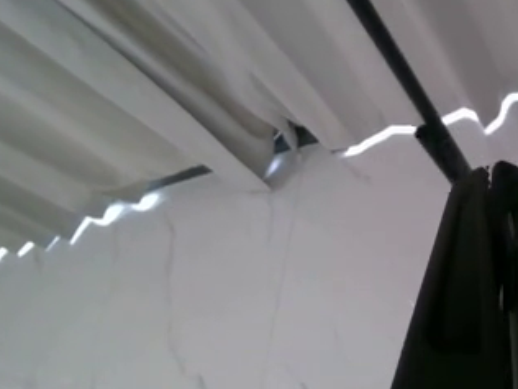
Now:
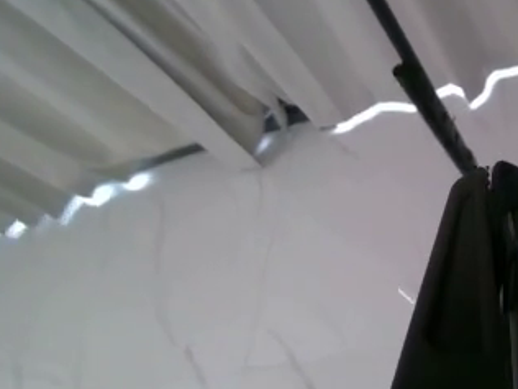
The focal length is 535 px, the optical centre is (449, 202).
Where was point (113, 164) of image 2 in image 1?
[122, 187]
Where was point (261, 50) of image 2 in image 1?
[271, 75]
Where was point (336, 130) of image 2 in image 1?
[347, 153]
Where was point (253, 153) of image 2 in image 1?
[262, 176]
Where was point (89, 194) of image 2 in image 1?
[99, 215]
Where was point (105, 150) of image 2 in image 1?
[114, 172]
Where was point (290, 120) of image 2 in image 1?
[300, 142]
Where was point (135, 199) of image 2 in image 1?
[144, 220]
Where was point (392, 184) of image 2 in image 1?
[405, 211]
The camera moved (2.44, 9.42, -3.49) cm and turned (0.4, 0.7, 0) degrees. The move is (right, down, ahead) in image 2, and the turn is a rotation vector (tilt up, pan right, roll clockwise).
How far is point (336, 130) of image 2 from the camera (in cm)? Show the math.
Match in image 1: (347, 153)
Lens distortion: small
Corrected for the turn = (347, 153) rotated by (-0.4, -0.7, 0) degrees = (340, 157)
Disparity in y = 157 - 130 = 27 px
Pixels from centre = 157 - 202 = -45 px
Depth = (focal length * move down - pixels from centre * move ahead) / disparity = (535 * 9.42 - (-45) * (-3.49)) / 27 = (5039.7 - 157.05) / 27 = 4882.65 / 27 = 180.8 cm
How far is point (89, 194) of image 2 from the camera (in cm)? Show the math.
Match in image 1: (99, 215)
Lens distortion: too large to triangulate
Estimated depth ~ 214.4 cm
